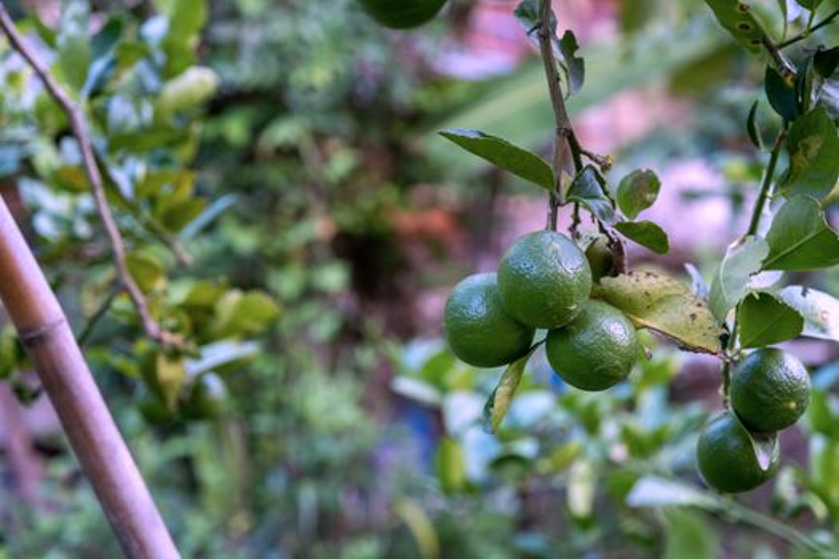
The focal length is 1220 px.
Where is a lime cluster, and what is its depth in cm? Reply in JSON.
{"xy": [547, 305], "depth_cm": 54.4}
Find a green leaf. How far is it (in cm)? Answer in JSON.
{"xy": [662, 309], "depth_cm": 58.2}
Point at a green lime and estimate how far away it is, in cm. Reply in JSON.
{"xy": [544, 280], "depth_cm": 53.0}
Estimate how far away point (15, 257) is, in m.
0.605
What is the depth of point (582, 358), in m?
0.559
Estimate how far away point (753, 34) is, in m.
0.595
